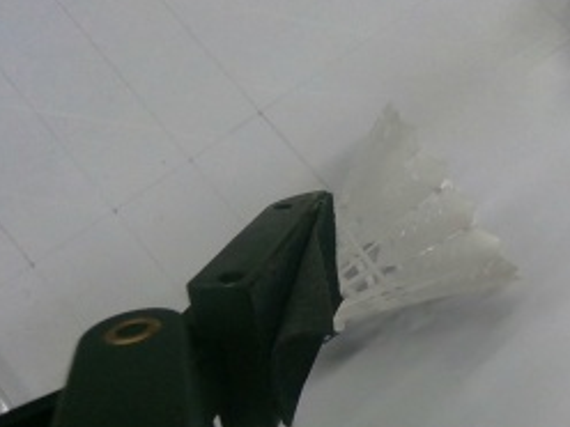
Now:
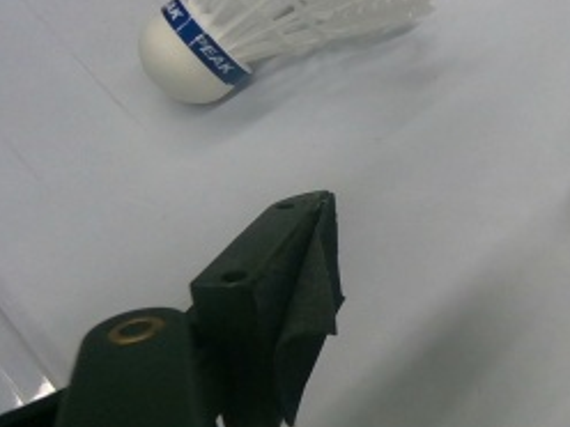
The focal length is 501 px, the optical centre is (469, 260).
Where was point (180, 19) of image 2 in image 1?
hidden
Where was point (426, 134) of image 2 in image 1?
[501, 370]
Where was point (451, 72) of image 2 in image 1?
[524, 305]
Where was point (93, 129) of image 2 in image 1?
hidden
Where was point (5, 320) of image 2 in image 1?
out of view
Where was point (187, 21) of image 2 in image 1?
hidden
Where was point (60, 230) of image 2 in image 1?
out of view
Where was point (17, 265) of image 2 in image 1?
out of view
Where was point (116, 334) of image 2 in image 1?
on the gripper
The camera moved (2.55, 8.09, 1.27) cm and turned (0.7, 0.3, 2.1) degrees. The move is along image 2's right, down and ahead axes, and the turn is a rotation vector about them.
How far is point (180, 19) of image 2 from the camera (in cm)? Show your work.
Match in image 1: hidden, so can't triangulate
Estimated depth ≈ 13.1 cm
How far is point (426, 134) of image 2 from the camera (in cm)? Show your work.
Match in image 1: (501, 370)
Lens distortion: small
With the camera's turn undone = (501, 370) rotated by (-0.7, -0.3, -2.1) degrees = (503, 375)
Shift in y = 375 - 134 = 241 px
Pixels from centre = 375 - 260 = 115 px
Depth = (focal length · move down - pixels from centre · move ahead) / shift = (501 · 8.09 - 115 · 1.27) / 241 = (4053.09 - 146.05) / 241 = 3907.04 / 241 = 16.2 cm
